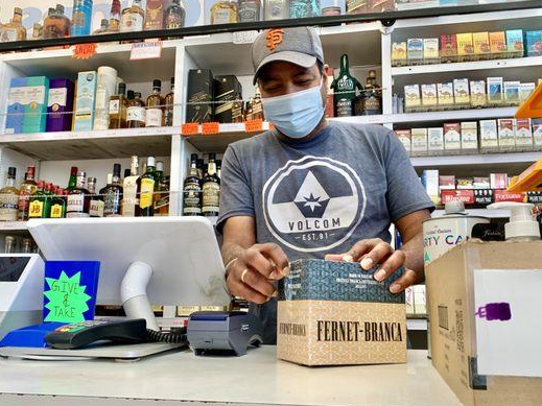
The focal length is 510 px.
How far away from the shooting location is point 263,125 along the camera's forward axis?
2.37 m

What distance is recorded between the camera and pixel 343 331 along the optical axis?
691 mm

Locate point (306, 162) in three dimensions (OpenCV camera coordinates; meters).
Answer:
(0.10, -0.11, 1.43)

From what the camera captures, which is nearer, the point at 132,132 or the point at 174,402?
the point at 174,402

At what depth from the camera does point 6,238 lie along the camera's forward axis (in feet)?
9.16

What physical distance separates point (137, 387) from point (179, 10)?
4.16 feet

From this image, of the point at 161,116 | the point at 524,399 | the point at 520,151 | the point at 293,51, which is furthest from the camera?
the point at 161,116

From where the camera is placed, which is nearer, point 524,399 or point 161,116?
point 524,399

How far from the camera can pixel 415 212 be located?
1337mm

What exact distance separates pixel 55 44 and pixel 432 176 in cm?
176

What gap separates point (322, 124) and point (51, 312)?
2.85 feet

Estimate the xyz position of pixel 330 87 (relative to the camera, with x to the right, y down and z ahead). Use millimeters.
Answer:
(299, -582, 2547)

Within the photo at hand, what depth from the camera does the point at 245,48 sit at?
2649 millimetres

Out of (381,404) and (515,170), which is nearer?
(381,404)

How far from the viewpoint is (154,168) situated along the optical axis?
2617mm

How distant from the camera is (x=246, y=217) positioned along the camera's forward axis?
1.45 meters

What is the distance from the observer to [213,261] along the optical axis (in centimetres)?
105

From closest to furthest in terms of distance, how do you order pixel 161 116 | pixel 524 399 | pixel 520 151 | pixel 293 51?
1. pixel 524 399
2. pixel 293 51
3. pixel 520 151
4. pixel 161 116

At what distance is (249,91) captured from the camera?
2919 mm

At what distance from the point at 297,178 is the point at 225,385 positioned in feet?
2.96

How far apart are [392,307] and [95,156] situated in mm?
2604

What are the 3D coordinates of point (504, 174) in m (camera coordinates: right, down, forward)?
(1.06, -0.13, 2.29)

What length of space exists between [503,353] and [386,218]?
979 millimetres
